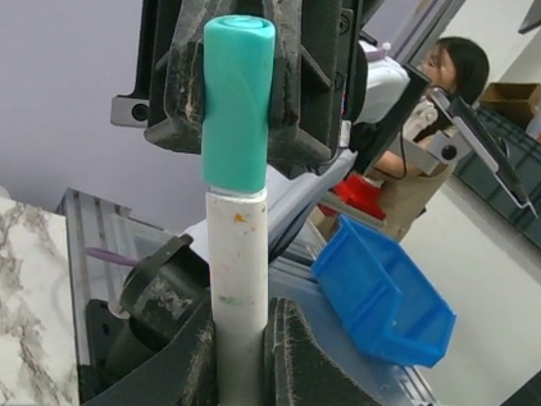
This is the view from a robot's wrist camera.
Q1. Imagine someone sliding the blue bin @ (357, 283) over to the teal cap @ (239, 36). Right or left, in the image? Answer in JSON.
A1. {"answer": "left"}

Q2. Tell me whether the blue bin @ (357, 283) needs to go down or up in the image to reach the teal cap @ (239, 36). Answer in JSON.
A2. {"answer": "up"}

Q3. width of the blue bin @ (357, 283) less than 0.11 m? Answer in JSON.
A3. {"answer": false}

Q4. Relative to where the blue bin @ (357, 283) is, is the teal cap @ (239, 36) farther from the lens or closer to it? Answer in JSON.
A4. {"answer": "closer"}

